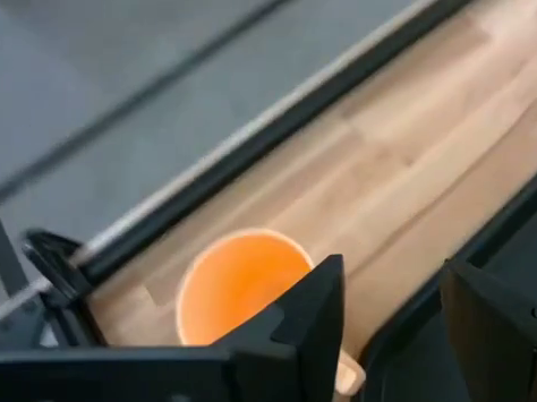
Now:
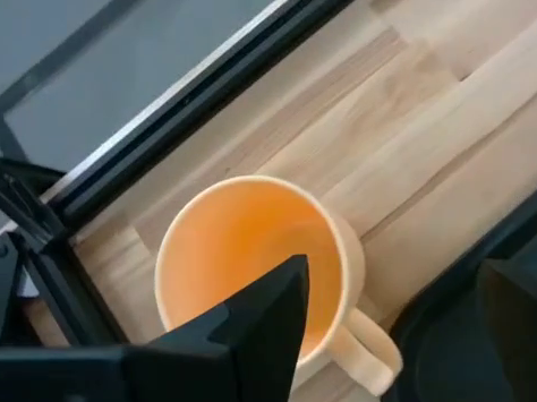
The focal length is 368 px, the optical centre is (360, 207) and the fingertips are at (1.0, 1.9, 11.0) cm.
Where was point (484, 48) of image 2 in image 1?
[423, 143]
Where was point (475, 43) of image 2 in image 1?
[417, 140]
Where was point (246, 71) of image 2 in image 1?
[245, 161]
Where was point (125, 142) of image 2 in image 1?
[143, 216]
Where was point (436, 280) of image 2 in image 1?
[393, 317]
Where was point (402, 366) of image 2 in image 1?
[365, 378]
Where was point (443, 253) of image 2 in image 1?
[398, 297]
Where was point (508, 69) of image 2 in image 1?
[441, 158]
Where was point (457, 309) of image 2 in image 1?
[411, 339]
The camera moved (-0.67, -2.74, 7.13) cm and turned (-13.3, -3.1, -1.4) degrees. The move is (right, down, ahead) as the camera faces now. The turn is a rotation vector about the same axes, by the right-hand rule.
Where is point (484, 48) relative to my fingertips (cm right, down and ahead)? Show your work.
In image 1: (423, 143)
Lens distortion: small
Corrected for the turn = (423, 143) rotated by (13.3, 3.1, 1.4) degrees = (452, 50)
Disparity in x = 452 - 484 = -32 px
Pixels from centre = 452 - 360 = 92 px
Depth = (focal length * move right - pixels from centre * move ahead) / disparity = (368 * (-0.67) - 92 * 7.13) / (-32) = (-246.56 - 655.96) / (-32) = -902.52 / (-32) = 28.2 cm
Right of the camera: about 9.6 cm
Down from the camera: about -12.3 cm
From the fingertips = (right, down, depth) - fingertips = (9.6, -12.3, 28.2) - (1.0, 1.9, 11.0) = (8.6, -14.2, 17.2) cm
Between the fingers? no
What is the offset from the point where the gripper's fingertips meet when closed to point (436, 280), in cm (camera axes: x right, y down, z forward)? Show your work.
In image 1: (393, 317)
Lens distortion: small
Corrected for the turn = (393, 317) rotated by (13.3, 3.1, 1.4) degrees = (410, 230)
Disparity in y = 230 - 280 = -50 px
Pixels from centre = 230 - 207 = 23 px
Depth = (focal length * move down - pixels from centre * move ahead) / disparity = (368 * (-2.74) - 23 * 7.13) / (-50) = (-1008.32 - 163.99) / (-50) = -1172.31 / (-50) = 23.4 cm
Right of the camera = (x - centre x) * depth / focal length = (436 - 360) * 23.4 / 368 = 4.8 cm
Down from the camera = (y - centre y) * depth / focal length = (280 - 207) * 23.4 / 368 = 4.6 cm
From the fingertips = (right, down, depth) - fingertips = (4.8, 4.6, 23.4) - (1.0, 1.9, 11.0) = (3.8, 2.7, 12.4) cm
Between the fingers? no
